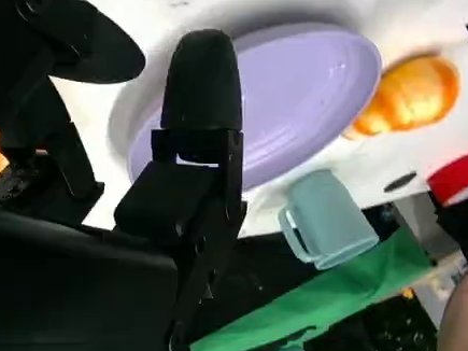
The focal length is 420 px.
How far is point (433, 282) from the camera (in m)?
2.101
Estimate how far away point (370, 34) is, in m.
0.300
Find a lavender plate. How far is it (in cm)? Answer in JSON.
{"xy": [309, 74], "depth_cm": 31.0}
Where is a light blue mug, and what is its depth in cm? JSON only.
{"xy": [326, 229], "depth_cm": 45.2}
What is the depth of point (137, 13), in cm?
21.3
